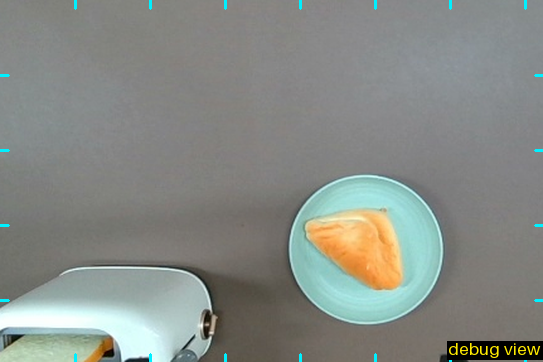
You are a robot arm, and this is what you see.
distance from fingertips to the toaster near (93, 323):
18 inches
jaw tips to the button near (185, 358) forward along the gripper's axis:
14 inches
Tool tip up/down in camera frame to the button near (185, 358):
Down
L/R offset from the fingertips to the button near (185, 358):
6 inches left
